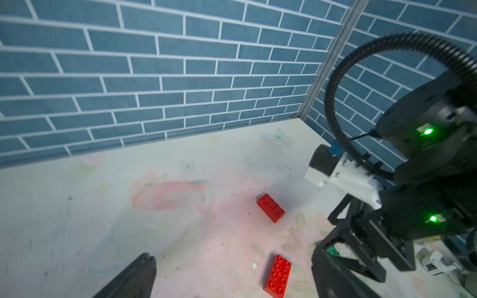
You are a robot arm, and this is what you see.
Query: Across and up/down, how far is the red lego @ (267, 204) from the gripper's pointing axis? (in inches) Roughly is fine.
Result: 3 in to the right and 7 in down
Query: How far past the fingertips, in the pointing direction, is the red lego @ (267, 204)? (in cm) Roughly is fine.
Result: approximately 25 cm
